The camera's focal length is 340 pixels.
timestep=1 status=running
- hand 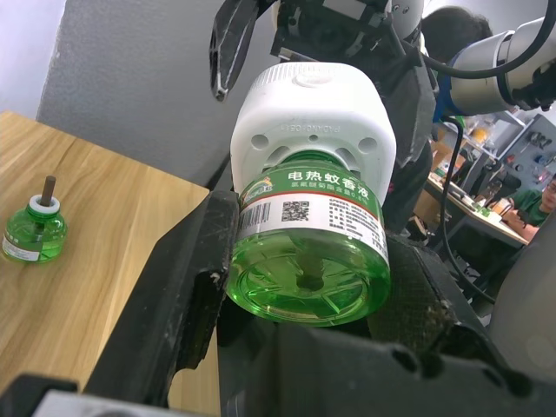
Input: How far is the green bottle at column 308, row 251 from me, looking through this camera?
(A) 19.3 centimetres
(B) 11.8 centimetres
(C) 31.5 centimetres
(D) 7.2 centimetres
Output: D
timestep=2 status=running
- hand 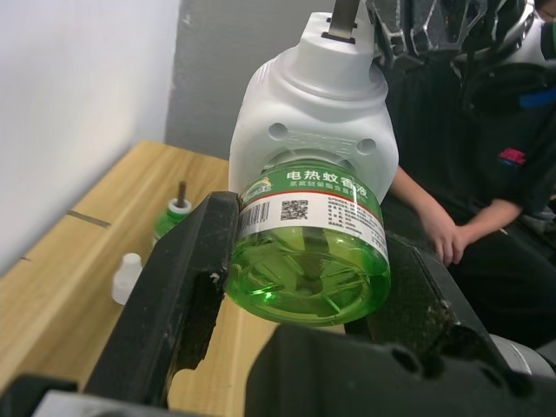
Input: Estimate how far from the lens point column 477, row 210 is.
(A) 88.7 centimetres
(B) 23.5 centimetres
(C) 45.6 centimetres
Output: A
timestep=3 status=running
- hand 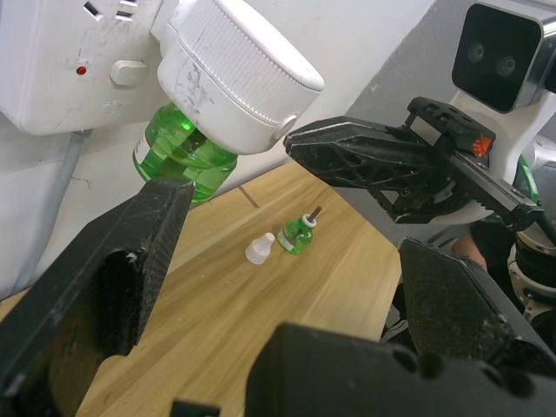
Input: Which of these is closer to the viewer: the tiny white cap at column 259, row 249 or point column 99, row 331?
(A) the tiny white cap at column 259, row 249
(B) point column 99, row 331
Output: B
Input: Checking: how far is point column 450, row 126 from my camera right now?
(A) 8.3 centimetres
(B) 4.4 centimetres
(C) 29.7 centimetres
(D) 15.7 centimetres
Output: D
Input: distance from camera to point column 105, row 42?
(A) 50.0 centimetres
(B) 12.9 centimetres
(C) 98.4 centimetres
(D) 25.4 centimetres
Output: B
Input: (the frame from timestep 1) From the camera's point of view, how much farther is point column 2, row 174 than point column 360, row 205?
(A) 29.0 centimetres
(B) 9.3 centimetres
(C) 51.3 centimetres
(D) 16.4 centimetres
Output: A
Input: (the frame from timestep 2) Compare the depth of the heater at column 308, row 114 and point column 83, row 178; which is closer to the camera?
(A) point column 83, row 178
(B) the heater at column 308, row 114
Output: B
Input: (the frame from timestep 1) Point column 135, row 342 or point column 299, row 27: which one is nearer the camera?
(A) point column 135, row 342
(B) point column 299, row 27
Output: A
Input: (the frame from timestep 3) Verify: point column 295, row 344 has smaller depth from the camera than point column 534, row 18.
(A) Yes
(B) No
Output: A
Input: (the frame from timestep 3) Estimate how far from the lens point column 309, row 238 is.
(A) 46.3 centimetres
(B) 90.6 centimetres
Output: A
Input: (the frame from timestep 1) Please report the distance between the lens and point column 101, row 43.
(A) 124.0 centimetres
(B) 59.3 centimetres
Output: B
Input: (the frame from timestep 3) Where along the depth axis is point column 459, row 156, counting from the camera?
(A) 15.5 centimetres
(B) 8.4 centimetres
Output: A
